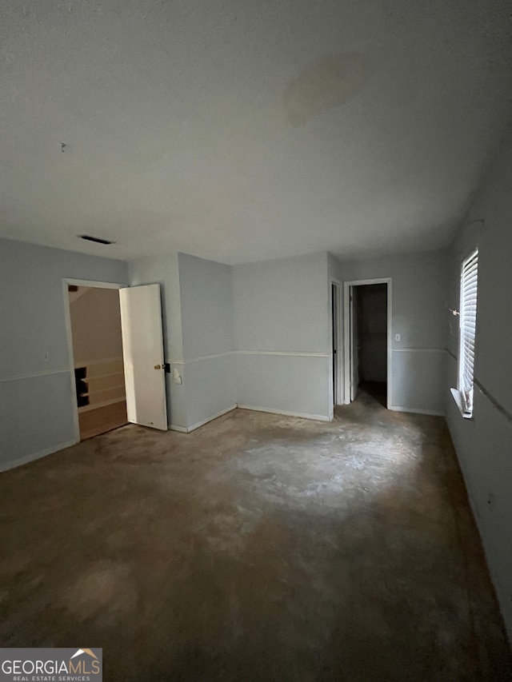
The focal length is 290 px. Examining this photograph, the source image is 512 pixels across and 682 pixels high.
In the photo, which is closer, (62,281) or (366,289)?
(62,281)

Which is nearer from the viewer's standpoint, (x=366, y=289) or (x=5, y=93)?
(x=5, y=93)

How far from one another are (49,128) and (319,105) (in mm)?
1214

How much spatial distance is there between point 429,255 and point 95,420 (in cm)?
564

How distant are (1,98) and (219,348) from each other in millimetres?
3610

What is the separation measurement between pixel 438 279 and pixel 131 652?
478 centimetres

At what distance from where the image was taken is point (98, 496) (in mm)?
2516

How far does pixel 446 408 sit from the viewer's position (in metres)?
3.91

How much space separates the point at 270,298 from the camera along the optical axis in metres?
4.48

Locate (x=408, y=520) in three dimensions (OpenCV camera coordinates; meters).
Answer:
(1.10, 1.29, 2.06)

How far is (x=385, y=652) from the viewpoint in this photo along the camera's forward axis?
1.26 m

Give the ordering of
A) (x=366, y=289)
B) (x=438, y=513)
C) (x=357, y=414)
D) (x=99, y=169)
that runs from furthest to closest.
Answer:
(x=366, y=289), (x=357, y=414), (x=438, y=513), (x=99, y=169)

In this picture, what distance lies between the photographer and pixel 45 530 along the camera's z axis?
2107mm

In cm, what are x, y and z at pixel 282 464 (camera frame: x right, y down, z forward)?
(27, 127, 295)

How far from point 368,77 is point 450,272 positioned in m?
3.48

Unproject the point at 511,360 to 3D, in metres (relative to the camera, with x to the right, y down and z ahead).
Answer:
(1.19, 0.09, 1.33)

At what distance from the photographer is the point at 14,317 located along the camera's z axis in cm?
309

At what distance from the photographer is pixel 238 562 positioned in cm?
176

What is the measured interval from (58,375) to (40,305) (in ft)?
2.81

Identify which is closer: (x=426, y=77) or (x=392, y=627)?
(x=426, y=77)

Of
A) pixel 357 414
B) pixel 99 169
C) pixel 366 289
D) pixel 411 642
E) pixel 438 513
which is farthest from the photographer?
pixel 366 289

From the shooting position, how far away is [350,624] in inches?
54.5

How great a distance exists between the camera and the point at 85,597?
1.57m
